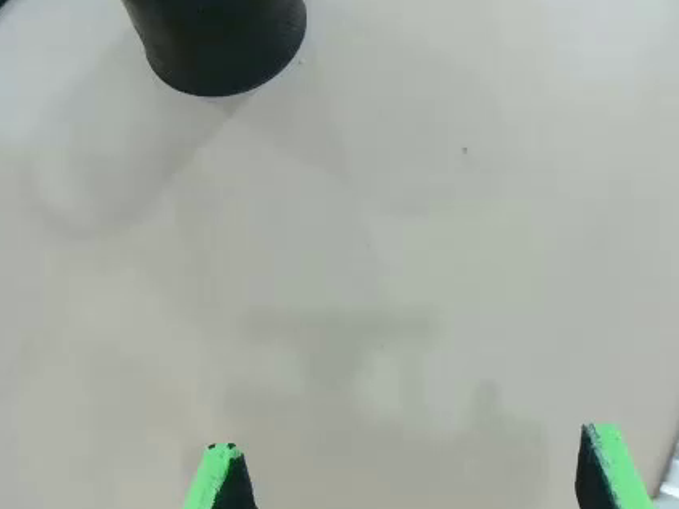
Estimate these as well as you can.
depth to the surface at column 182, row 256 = 25.2cm.
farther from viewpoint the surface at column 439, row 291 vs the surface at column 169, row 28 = The surface at column 439, row 291.
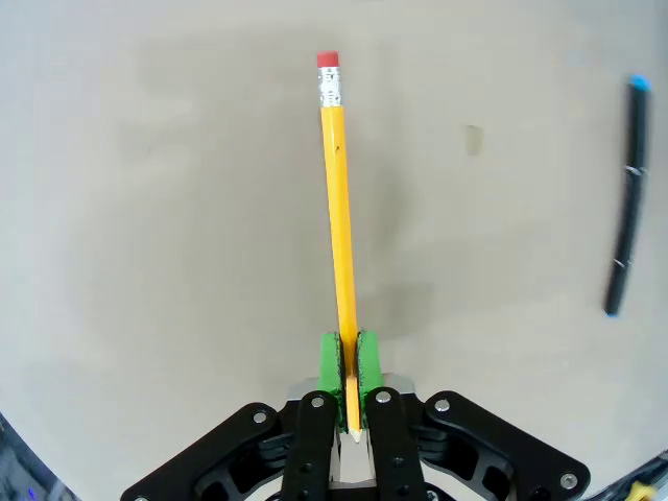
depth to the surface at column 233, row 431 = 9.3cm.
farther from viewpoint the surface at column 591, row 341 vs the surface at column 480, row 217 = The surface at column 591, row 341.
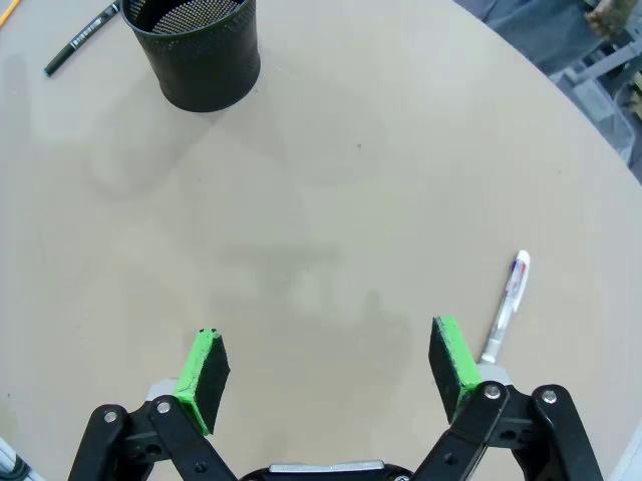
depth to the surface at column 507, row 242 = 27.5cm.
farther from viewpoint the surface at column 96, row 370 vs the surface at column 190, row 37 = The surface at column 96, row 370.
